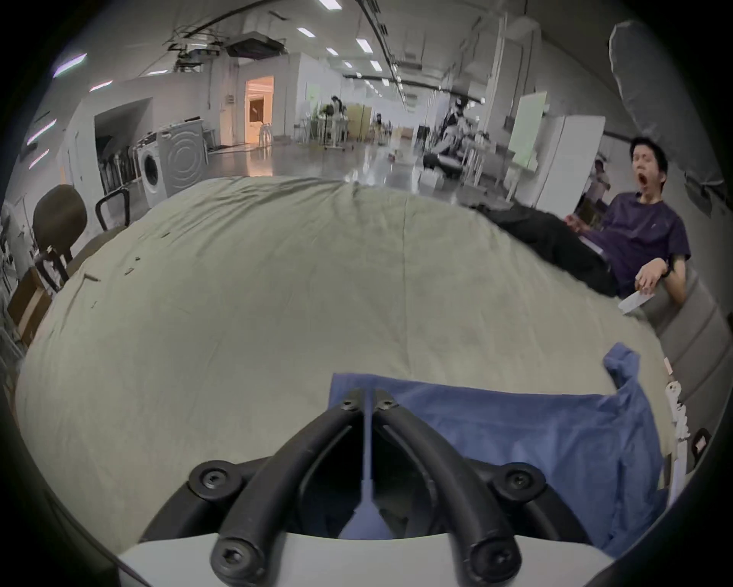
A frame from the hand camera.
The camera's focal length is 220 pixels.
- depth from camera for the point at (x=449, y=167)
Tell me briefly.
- Roughly 123.3 inches.
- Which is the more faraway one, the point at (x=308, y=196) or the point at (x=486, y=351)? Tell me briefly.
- The more distant is the point at (x=308, y=196).
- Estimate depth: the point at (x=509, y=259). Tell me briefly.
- Around 16.9 inches.
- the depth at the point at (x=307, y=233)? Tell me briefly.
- The camera is 15.2 inches from the point at (x=307, y=233).
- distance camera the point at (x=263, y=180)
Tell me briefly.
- Its depth is about 24.9 inches.
